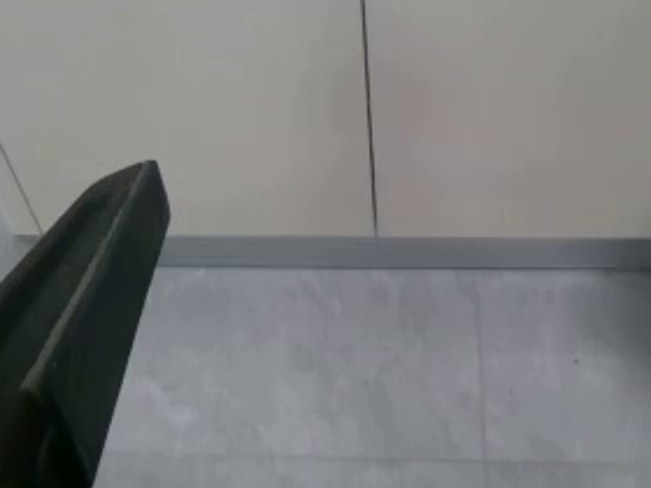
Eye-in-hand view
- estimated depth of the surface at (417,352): 96 centimeters.
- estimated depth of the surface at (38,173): 91 centimeters.
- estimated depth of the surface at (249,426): 91 centimeters.
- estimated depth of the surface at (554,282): 100 centimeters.
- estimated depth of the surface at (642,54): 72 centimeters.
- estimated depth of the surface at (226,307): 104 centimeters.
